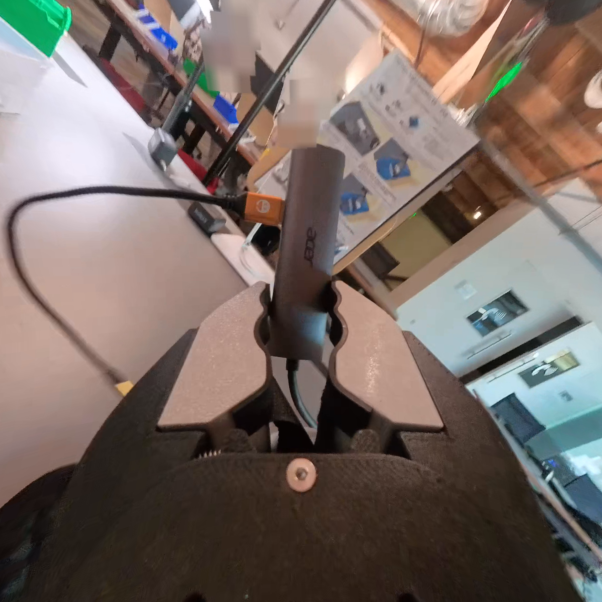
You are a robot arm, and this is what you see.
Relative to the camera, the spot at pixel (539, 219) sits at a depth of 3.75 meters.
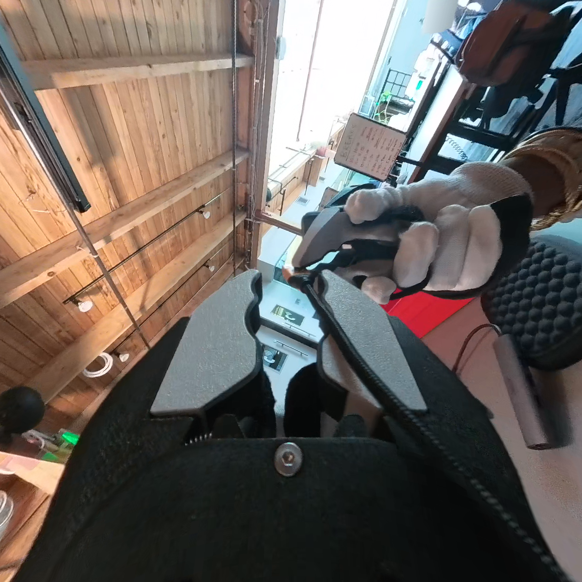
Relative to the camera, the spot at pixel (81, 358) sits at a depth of 2.84 meters.
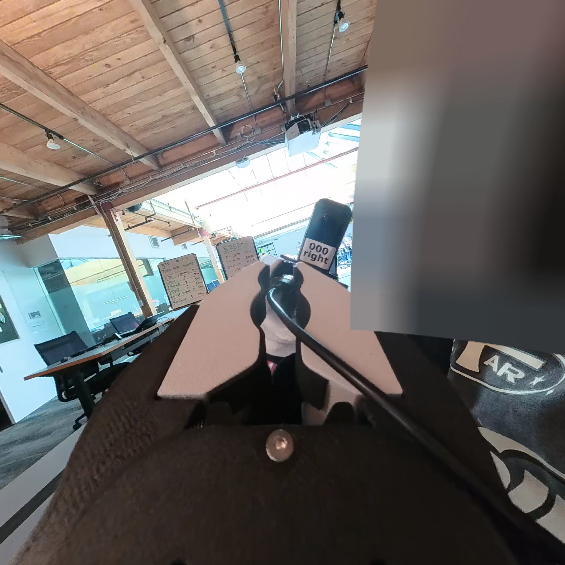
Relative to the camera, the spot at pixel (387, 383) sits at a depth of 0.07 meters.
